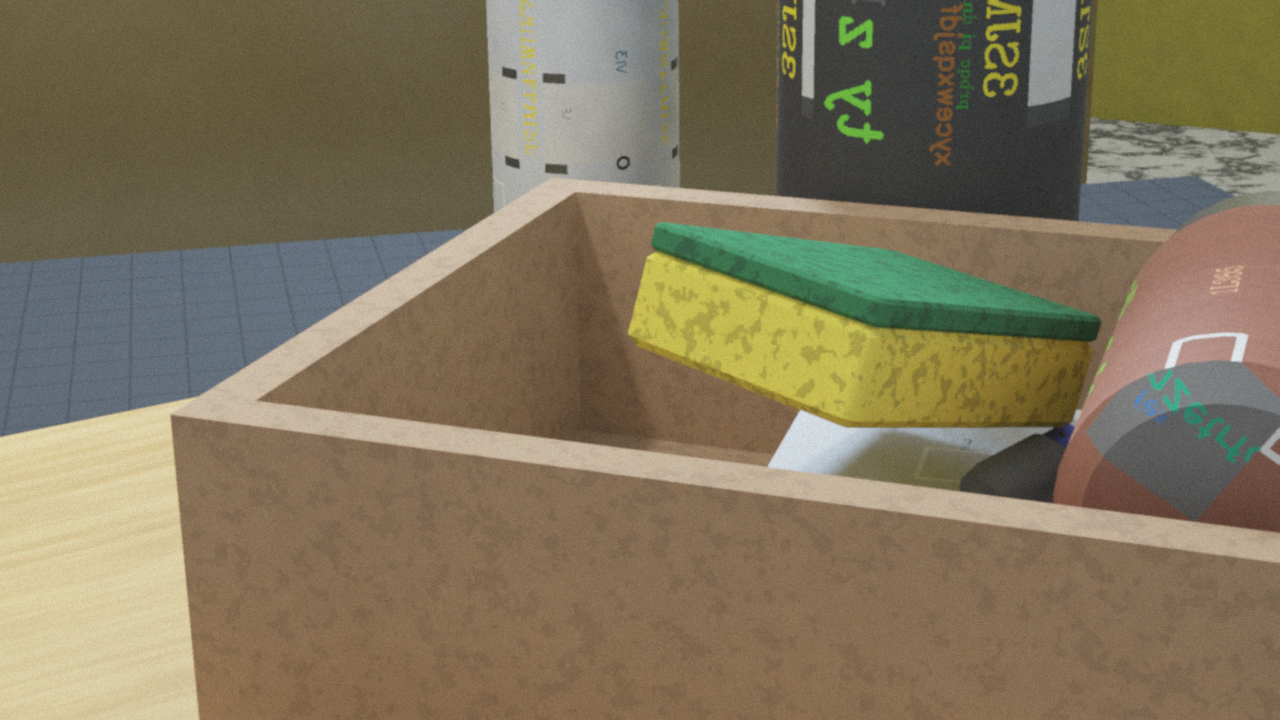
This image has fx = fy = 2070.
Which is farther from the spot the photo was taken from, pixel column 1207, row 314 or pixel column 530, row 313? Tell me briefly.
Pixel column 530, row 313.
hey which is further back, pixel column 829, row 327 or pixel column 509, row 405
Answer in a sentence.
Pixel column 509, row 405 is further away.
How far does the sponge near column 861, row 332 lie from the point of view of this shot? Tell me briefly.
Maybe 40.5 cm.
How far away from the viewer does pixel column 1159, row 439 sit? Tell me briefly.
About 37.9 cm.
